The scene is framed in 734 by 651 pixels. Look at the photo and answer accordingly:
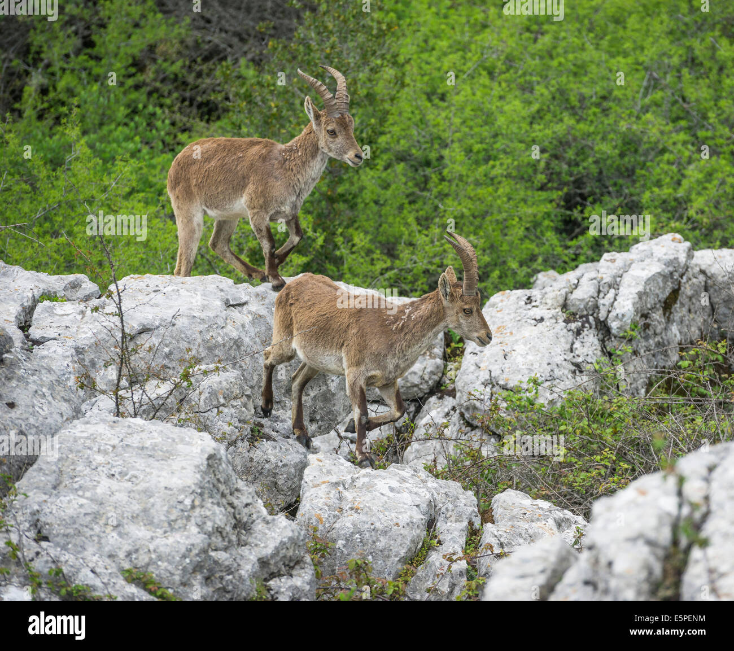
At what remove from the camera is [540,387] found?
996 centimetres

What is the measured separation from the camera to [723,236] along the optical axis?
48.9ft

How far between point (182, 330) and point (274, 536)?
3.26 meters

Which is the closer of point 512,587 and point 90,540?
point 512,587

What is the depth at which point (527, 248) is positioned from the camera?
1512cm

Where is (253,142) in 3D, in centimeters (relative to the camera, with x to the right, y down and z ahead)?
(-141, -228, 1054)

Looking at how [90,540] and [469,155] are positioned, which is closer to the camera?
[90,540]

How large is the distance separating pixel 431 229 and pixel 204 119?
7451 mm

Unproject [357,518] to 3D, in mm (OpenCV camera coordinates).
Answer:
(-81, 1583, 6949)

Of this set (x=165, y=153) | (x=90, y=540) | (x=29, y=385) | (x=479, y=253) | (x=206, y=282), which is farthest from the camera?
(x=165, y=153)

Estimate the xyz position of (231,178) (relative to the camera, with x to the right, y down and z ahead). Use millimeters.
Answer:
(-1623, -1762, 10172)

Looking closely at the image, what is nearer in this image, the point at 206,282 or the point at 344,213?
the point at 206,282

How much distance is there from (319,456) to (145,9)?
1580cm

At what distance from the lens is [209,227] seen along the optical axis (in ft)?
47.2

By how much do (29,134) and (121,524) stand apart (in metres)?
13.5

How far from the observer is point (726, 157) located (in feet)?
55.2

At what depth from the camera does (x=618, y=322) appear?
10.5 meters

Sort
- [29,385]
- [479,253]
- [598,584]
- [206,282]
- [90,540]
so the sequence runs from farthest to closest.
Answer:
[479,253] → [206,282] → [29,385] → [90,540] → [598,584]

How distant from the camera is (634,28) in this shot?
19.3m

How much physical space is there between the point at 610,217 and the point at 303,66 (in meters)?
6.19

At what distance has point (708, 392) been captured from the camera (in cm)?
969

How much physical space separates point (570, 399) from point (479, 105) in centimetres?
918

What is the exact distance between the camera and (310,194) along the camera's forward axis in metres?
15.2
